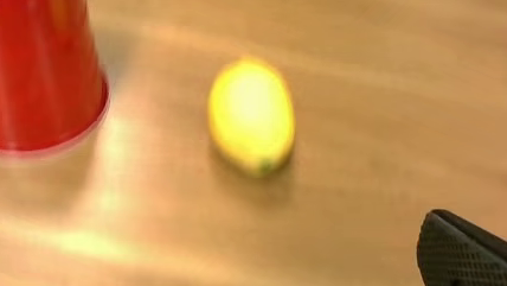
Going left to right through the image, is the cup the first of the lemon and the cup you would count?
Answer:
Yes
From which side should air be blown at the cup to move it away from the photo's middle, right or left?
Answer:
Right
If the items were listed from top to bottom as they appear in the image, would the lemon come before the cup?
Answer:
No
